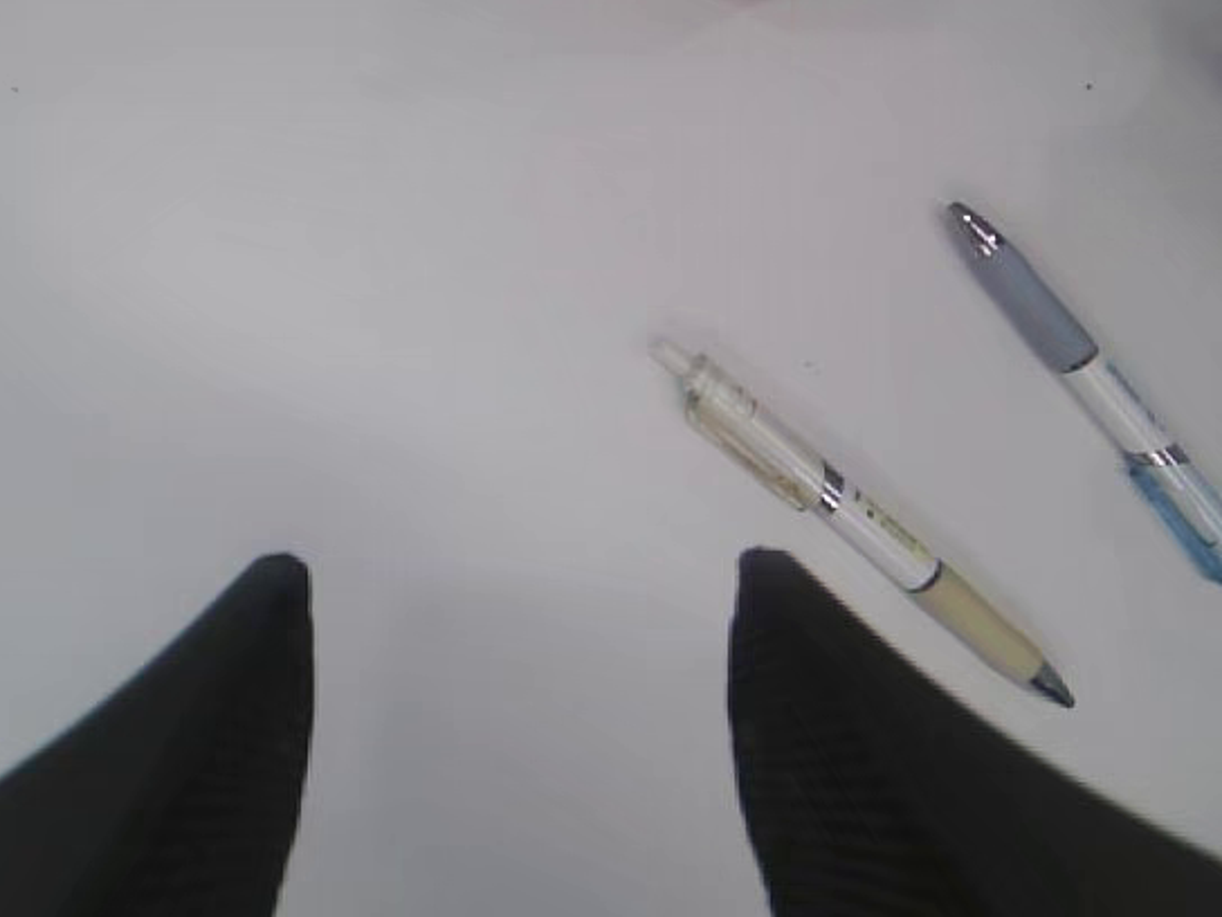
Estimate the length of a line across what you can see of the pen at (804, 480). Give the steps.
Actual span ≈ 14.7 cm
Edge pixels: (652, 350), (1068, 707)
Span in the image = √((1068 − 652)² + (707 − 350)²) = 548 px
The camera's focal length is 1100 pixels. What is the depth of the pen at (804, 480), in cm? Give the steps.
Depth = focal length × actual span / span in the image = 1100 × 14.7 / 548 = 29.5 cm
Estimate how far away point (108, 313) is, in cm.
27.0
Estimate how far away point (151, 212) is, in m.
0.273
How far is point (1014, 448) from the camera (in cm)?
30.7
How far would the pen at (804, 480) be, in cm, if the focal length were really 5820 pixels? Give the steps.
Depth = focal length × actual span / span in the image = 5820 × 14.7 / 548 = 156.1 cm
